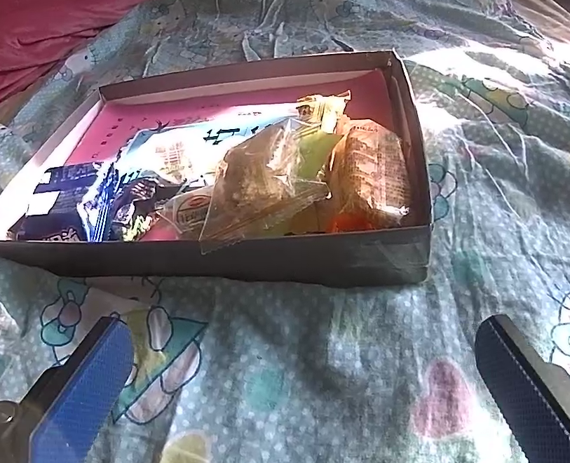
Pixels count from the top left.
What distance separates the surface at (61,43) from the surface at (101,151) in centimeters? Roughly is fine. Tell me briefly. Roughly 50 centimeters.
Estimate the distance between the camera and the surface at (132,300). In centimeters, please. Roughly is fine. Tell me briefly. Roughly 23 centimeters.
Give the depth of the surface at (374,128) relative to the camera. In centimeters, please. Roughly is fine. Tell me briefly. Estimated at 25 centimeters.
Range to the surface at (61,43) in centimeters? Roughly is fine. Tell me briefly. About 68 centimeters from the camera.
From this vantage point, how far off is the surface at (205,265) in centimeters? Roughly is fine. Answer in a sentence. It's roughly 22 centimeters from the lens.
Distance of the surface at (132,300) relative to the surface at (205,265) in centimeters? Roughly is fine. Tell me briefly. Just about 5 centimeters.
